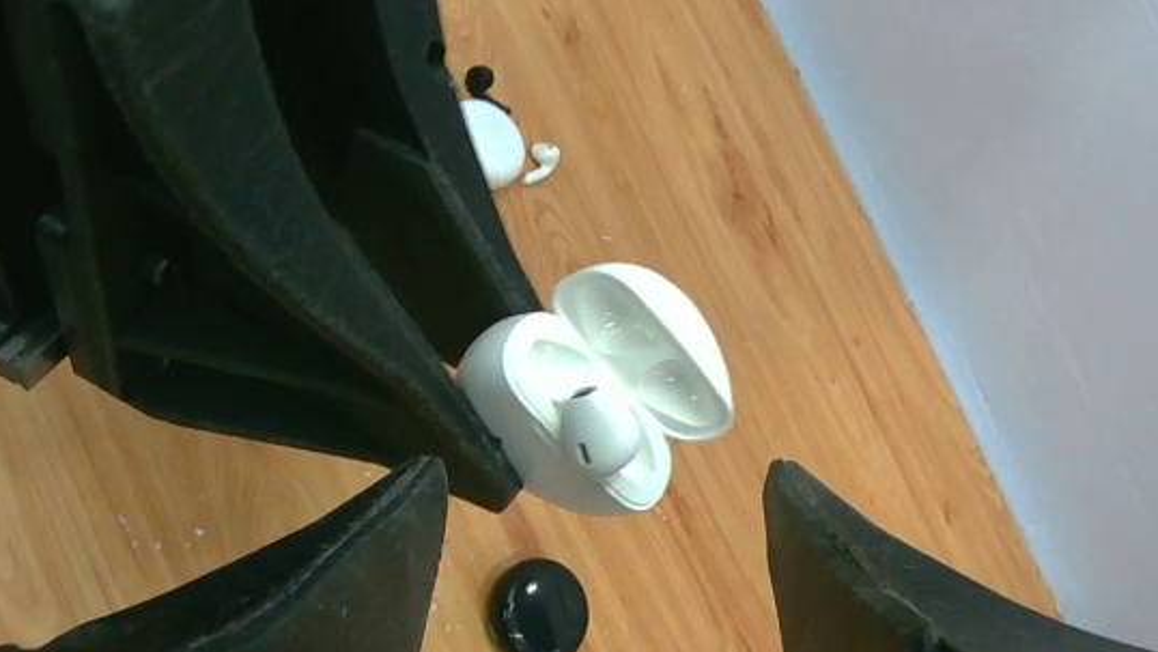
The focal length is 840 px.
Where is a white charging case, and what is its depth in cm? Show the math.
Pixel: (625, 328)
Opposite edges: (508, 458), (708, 327)
Apparent size = sqrt((708 - 508)^2 + (458 - 327)^2) = 239 px
Real size: about 4.8 cm
Distance = focal length * real size / apparent size = 840 * 4.8 / 239 = 16.9 cm
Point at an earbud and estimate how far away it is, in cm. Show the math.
Pixel: (599, 429)
Opposite edges: (568, 400), (629, 461)
Apparent size = sqrt((629 - 568)^2 + (461 - 400)^2) = 86 px
Real size: about 1.7 cm
Distance = focal length * real size / apparent size = 840 * 1.7 / 86 = 16.6 cm
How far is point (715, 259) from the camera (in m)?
0.560
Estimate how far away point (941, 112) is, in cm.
66.9
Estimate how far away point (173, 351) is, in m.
0.146
